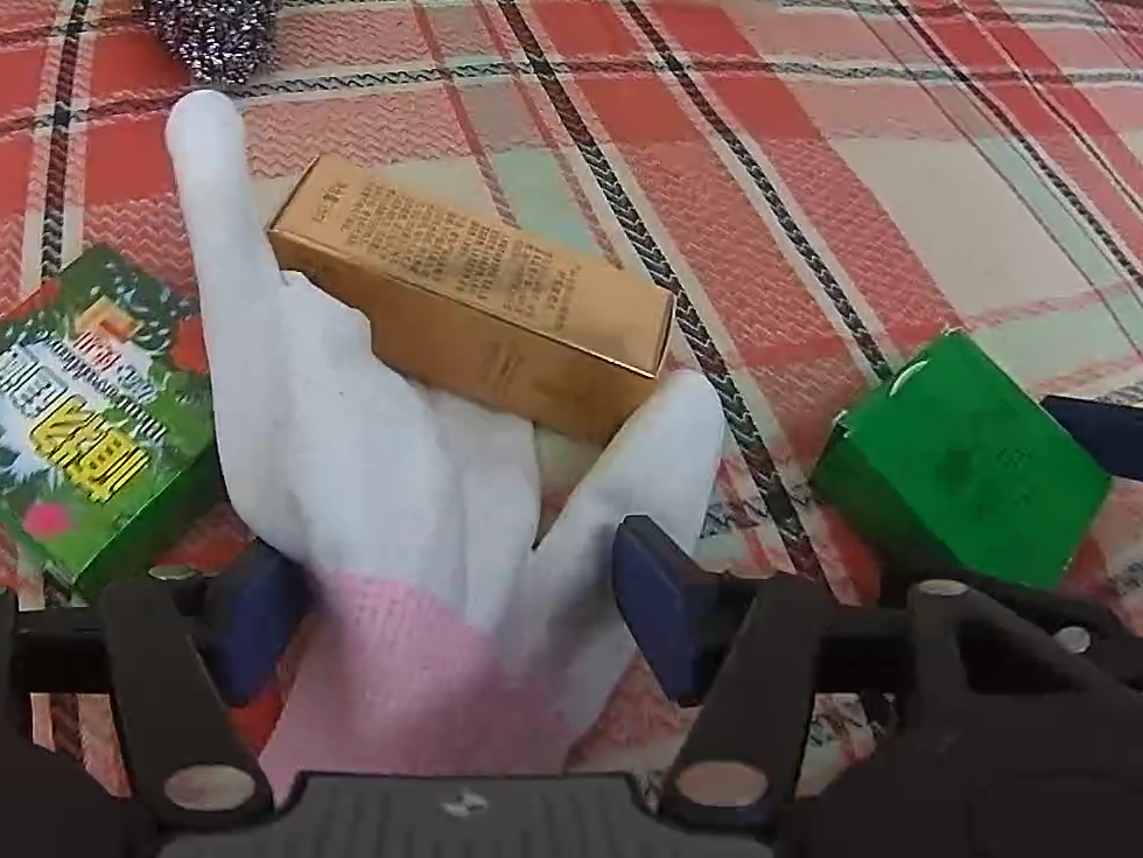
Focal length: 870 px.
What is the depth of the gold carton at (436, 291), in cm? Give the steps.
True size ≈ 8.0 cm
Opposite edges: (268, 226), (658, 377)
Apparent size = √((658 - 268)² + (377 - 226)²) = 418 px
Distance = focal length · true size / apparent size = 870 · 8.0 / 418 = 16.7 cm
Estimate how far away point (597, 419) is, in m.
0.176
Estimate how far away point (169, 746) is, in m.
0.064
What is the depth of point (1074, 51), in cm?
37.1
